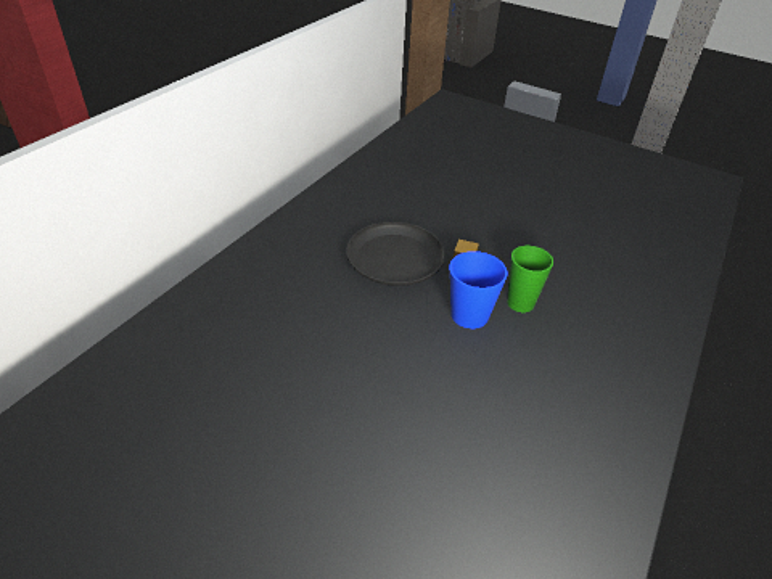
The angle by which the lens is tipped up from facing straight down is 48 deg.
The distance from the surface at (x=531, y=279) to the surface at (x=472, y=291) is 4 inches.
